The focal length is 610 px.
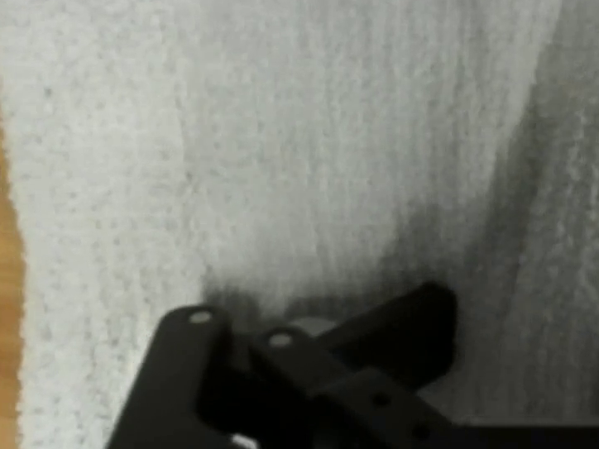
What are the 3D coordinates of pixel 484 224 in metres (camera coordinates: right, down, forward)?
(0.043, 0.000, 0.137)

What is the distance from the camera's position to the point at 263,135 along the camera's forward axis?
141 millimetres

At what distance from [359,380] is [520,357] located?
0.052 metres

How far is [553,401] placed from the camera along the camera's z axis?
128 millimetres

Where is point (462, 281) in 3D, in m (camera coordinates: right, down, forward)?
(0.038, 0.013, 0.140)

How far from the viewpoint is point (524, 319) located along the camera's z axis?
131 millimetres

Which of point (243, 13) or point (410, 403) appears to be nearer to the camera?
point (410, 403)

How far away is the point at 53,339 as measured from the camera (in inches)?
6.36

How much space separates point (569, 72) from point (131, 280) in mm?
112

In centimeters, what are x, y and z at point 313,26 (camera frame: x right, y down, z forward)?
(0.3, -4.4, 13.4)

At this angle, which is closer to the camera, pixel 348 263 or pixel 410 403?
pixel 410 403

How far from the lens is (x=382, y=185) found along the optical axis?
0.141 metres

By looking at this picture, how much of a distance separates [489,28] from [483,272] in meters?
0.055

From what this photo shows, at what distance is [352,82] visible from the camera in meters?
0.136

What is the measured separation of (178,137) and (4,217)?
0.165 feet

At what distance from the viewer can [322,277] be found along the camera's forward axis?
148 millimetres

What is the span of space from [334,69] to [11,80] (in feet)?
0.241

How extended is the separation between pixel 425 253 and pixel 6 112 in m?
0.103

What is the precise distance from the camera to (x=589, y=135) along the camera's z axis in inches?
4.83

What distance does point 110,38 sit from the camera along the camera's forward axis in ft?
0.461

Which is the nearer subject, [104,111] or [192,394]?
[192,394]
